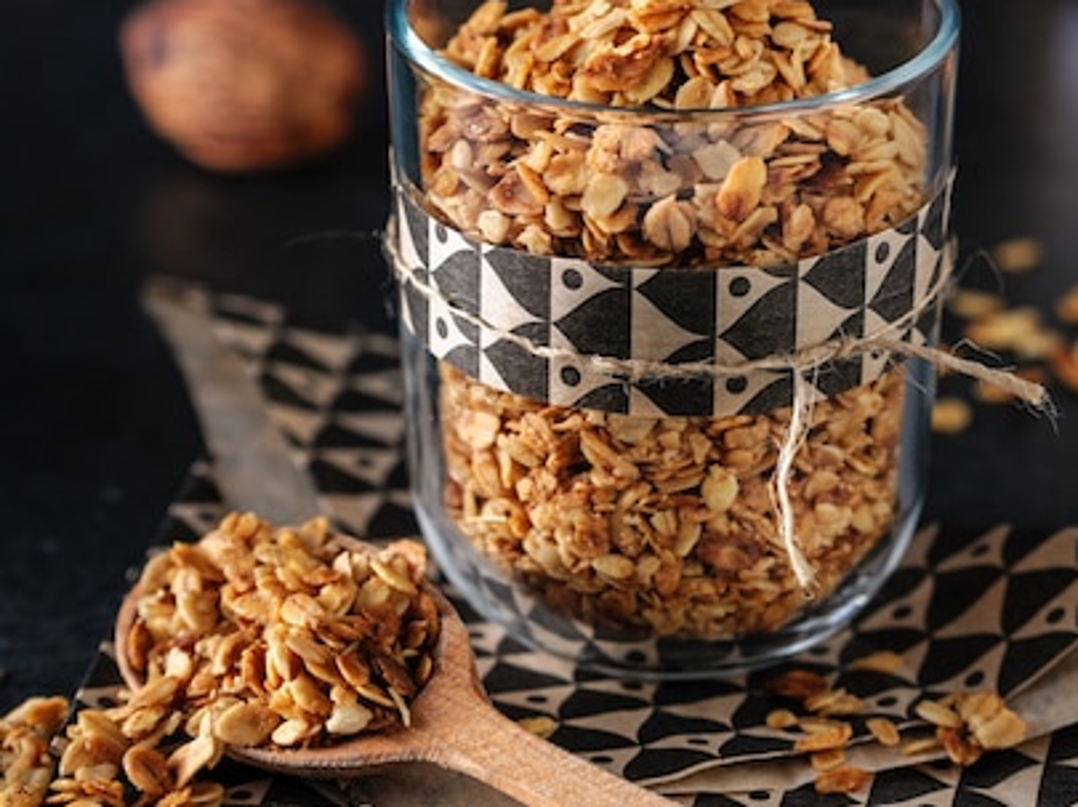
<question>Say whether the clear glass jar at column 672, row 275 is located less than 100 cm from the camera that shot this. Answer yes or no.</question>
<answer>Yes</answer>
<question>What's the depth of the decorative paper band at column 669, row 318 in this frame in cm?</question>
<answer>55.1 cm</answer>
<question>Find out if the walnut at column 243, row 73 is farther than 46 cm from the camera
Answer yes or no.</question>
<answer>Yes</answer>
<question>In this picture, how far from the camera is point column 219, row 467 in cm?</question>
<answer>63.0 cm</answer>
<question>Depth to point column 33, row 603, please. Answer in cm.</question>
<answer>60.8 cm</answer>
